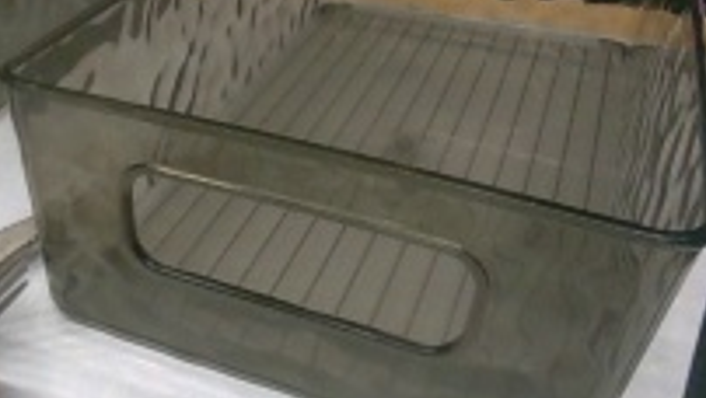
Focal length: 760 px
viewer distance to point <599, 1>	38.0 centimetres
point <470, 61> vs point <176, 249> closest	Point <176, 249>
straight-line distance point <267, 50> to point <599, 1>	15.6 centimetres
